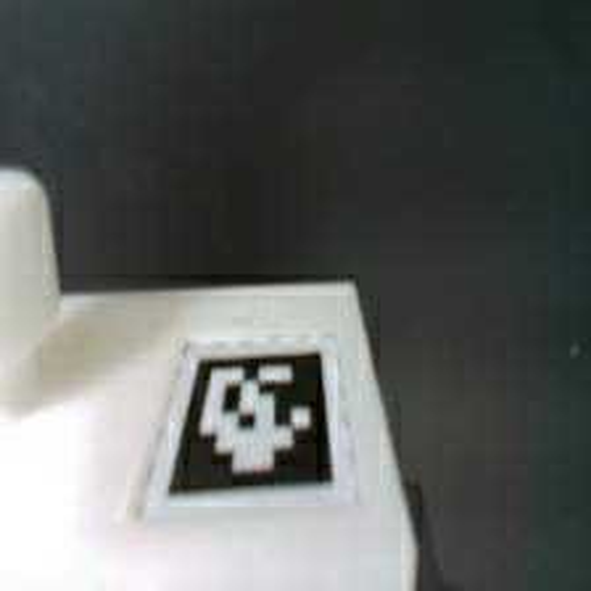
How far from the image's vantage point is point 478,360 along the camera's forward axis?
0.153 meters

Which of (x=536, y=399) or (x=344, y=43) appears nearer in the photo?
(x=344, y=43)

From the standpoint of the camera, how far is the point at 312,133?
13.5 cm

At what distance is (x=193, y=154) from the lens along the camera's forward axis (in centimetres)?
13.6

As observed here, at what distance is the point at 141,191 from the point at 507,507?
0.153 metres

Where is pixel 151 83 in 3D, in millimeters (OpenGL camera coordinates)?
(-47, 37, -132)

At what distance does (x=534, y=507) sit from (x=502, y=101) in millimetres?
93

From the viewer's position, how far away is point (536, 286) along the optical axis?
0.147 m

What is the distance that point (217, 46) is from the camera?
13.0 cm

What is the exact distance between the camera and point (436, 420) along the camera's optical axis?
0.158m

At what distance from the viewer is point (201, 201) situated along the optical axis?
14.0 centimetres

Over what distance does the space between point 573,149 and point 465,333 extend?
0.048 metres

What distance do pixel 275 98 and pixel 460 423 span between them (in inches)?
3.78

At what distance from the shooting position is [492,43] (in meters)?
0.131

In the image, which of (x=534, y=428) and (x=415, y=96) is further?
(x=534, y=428)

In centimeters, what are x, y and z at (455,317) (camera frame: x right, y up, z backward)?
(5.6, -0.5, -14.9)

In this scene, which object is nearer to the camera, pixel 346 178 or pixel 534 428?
pixel 346 178

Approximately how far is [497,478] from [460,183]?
0.070 m

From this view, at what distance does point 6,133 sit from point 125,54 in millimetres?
42

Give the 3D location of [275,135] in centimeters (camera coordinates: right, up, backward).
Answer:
(-0.8, 2.8, -13.5)

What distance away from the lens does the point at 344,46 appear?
130 millimetres
